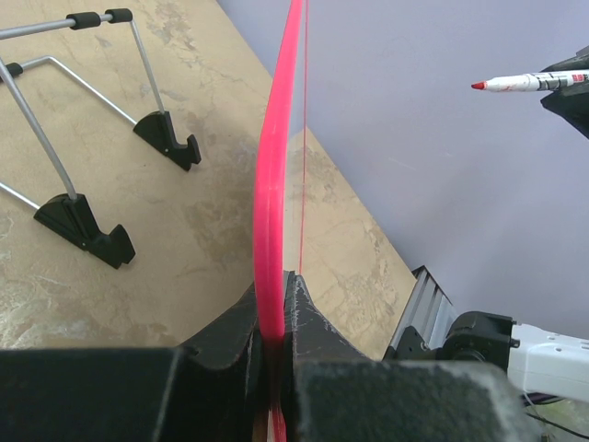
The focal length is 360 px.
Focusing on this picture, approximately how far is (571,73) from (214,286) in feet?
1.058

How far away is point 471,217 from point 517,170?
109mm

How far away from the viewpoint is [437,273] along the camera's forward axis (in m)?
0.715

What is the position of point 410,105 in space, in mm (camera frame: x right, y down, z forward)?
(195, -210, 632)

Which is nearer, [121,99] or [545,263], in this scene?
[121,99]

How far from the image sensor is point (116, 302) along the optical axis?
0.919ft

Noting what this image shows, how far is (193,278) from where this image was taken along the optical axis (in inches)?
13.44

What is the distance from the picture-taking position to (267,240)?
2.89 inches

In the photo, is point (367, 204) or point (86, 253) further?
point (367, 204)

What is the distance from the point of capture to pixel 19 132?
296 millimetres

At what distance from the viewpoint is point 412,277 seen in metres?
0.682

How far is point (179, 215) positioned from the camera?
0.369m

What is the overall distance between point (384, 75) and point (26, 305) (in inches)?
23.97

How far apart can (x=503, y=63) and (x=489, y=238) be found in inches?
11.57

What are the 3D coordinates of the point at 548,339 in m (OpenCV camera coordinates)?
(0.266, 0.123, 0.379)

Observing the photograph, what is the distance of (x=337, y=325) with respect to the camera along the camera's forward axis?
0.453 metres

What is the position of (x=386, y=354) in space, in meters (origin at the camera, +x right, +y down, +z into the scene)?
(0.119, 0.180, 0.492)

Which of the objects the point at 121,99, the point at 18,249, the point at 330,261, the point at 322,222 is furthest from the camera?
the point at 322,222

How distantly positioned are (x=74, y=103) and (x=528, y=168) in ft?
2.109

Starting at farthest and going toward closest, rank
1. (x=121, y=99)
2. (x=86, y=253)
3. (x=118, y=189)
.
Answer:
(x=121, y=99) → (x=118, y=189) → (x=86, y=253)

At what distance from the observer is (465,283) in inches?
27.42

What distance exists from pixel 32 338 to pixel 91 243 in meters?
0.076

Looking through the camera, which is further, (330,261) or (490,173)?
(490,173)
